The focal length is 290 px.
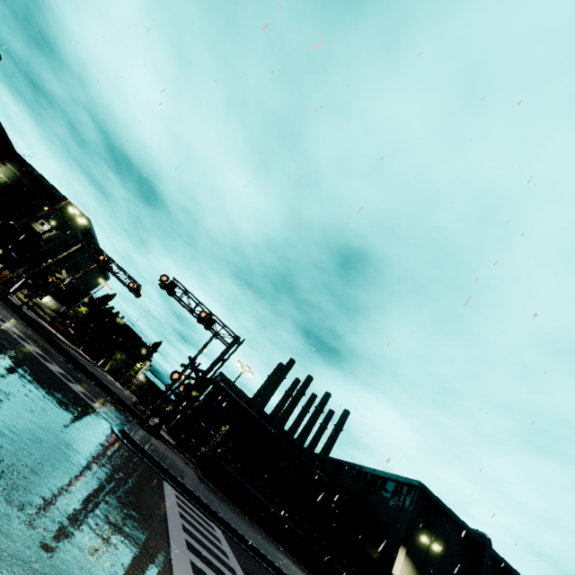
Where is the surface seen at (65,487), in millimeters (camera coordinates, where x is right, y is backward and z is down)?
(-3263, -4219, 2933)

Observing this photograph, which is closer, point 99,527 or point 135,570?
point 135,570

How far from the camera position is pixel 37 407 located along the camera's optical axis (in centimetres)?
645

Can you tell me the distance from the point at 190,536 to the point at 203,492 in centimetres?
774

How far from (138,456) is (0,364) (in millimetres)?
5728

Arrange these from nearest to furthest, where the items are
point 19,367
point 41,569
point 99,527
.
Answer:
point 41,569
point 99,527
point 19,367

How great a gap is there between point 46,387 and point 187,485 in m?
6.36

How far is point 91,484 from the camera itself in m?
5.05

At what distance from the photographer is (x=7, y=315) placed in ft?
56.6

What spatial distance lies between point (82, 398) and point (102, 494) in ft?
29.9

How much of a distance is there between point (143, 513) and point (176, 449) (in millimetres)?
21728

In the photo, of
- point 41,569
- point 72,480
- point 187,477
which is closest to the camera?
point 41,569

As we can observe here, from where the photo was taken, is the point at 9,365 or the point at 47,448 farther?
the point at 9,365

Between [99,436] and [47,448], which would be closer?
[47,448]

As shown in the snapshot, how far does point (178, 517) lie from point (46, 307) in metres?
56.8

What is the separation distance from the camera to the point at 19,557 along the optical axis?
248 centimetres

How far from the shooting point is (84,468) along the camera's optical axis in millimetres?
5480

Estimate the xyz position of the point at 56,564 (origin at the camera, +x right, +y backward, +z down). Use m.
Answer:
(-2.21, -2.75, 2.65)

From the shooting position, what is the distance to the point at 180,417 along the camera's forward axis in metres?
48.9

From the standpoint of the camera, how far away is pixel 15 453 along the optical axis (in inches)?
156

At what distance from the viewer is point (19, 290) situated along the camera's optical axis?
43781 millimetres

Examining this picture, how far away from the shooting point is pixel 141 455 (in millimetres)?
10906

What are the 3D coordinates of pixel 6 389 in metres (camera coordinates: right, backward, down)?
(-5.78, -5.92, 2.10)
